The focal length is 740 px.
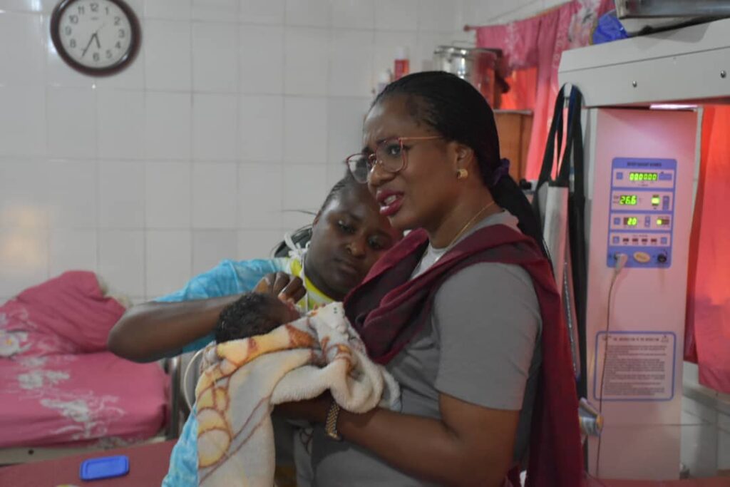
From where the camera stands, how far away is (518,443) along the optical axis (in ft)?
3.56

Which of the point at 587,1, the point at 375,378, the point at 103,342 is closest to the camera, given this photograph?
the point at 375,378

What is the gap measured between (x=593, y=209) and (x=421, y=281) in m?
0.89

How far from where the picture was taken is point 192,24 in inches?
138

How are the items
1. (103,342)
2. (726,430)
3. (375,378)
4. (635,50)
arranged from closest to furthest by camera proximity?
(375,378) → (635,50) → (726,430) → (103,342)

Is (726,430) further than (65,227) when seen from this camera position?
No

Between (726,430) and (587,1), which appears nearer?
(726,430)

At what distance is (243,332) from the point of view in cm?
106

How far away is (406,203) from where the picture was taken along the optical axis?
3.39 ft

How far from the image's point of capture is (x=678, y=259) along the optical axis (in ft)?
5.80

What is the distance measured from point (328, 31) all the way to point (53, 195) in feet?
5.00

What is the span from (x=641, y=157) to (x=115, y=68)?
8.39ft

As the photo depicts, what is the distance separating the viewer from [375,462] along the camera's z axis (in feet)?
3.39

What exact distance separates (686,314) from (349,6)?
2.42 meters

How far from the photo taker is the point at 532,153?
2781 mm

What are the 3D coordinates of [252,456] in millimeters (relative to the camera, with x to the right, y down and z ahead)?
(-152, 289, 1010)

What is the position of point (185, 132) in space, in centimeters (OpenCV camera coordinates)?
(-85, -53, 355)

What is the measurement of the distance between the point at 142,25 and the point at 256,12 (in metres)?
0.53

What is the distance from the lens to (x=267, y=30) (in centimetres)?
360

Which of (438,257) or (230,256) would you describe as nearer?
(438,257)

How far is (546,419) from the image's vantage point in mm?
1046

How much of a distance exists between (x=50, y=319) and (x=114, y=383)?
590mm

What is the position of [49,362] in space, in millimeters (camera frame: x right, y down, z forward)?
(-1326, 501, 3131)
